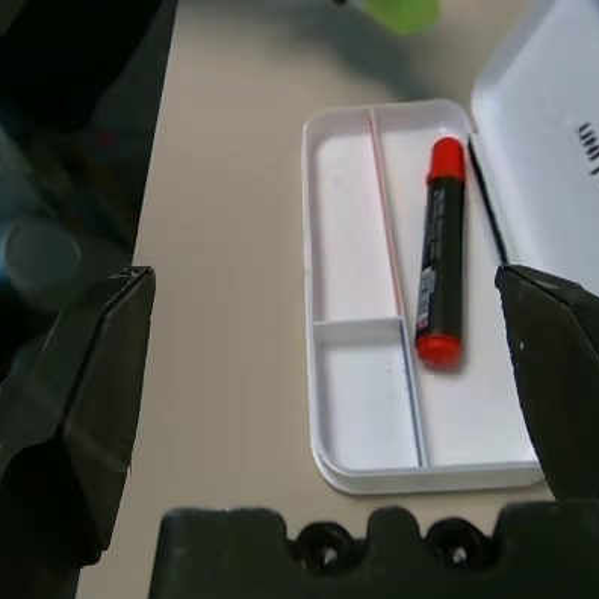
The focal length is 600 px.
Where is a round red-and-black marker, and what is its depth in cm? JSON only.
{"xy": [437, 341], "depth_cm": 23.1}
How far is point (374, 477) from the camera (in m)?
0.206
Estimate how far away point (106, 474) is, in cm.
9.0
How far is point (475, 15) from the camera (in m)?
0.391
